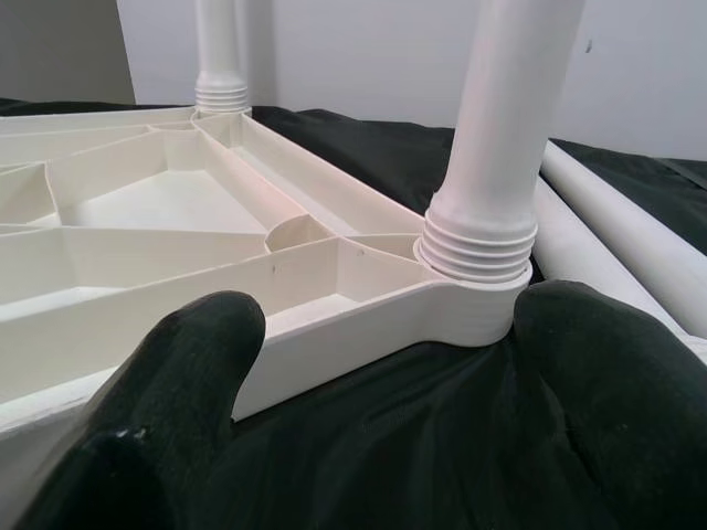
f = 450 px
Comparing point x=316, y=430 and point x=288, y=241, the smaller distance from the camera belongs to point x=316, y=430.
Of point x=621, y=405 and point x=283, y=182, the one sitting further away is point x=283, y=182.
Between point x=206, y=67 and point x=509, y=72, the one closer to the camera is point x=509, y=72.
